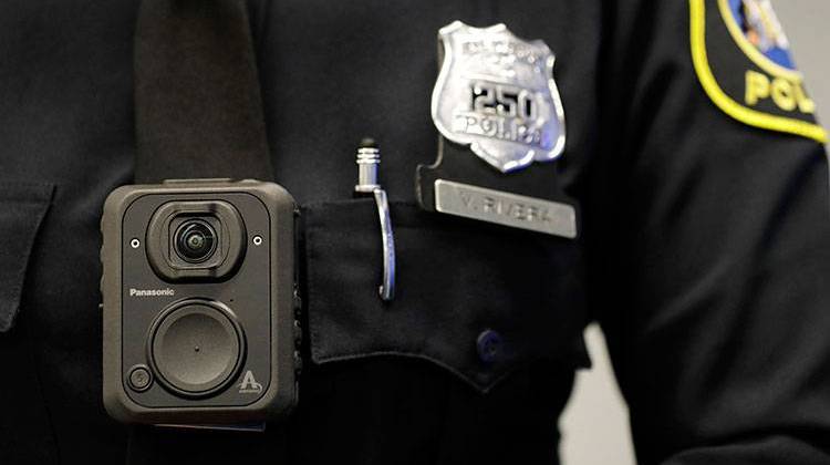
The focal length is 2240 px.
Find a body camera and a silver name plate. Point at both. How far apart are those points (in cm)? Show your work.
Body camera: pixel (198, 301), depth: about 88.2 cm
Silver name plate: pixel (506, 208), depth: about 95.7 cm
Difference across the image: about 13.0 cm
Depth difference = 95.7 - 88.2 = 7.5 cm
Distance = sqrt(difference across the image^2 + depth difference^2) = sqrt(13.0^2 + 7.5^2) = 15.0 cm
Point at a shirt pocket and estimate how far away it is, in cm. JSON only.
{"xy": [441, 292], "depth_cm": 94.2}
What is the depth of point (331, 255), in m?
0.930
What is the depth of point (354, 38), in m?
0.966
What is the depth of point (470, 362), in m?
0.942
